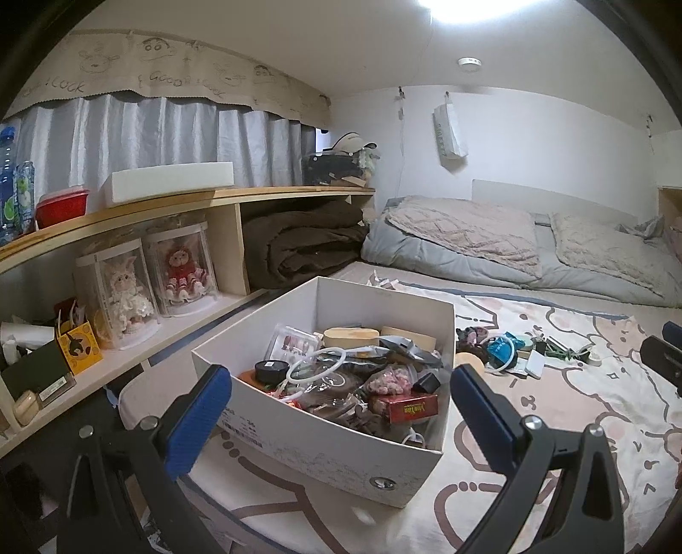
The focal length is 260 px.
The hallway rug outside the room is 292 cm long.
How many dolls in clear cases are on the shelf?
Two dolls
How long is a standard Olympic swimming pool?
A standard Olympic swimming pool is 50 metres long.
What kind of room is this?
A bedroom
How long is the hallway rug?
292 cm
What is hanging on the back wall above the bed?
It is a white bag.
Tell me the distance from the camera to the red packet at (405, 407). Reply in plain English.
That's 23.9 centimetres.
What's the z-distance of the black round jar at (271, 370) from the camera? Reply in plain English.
The black round jar at (271, 370) sits about 32.0 centimetres away.
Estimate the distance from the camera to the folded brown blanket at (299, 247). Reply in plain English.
70.2 centimetres from the camera.
